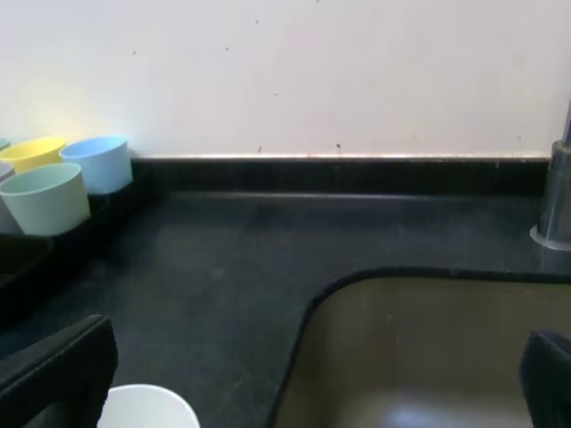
If the photo were rotated 180 degrees, would the white cup seen at (140, 406) be to the left or right of the pale green cup seen at (44, 194)? Answer: Left.
If the image were rotated by two quarter turns, would the pale green cup seen at (44, 194) sit on the left or right? Answer: Right.
If the screen darkens row by row starting at the top, which of the pale green cup seen at (44, 194) or the white cup seen at (140, 406) goes dark first? Answer: The pale green cup.
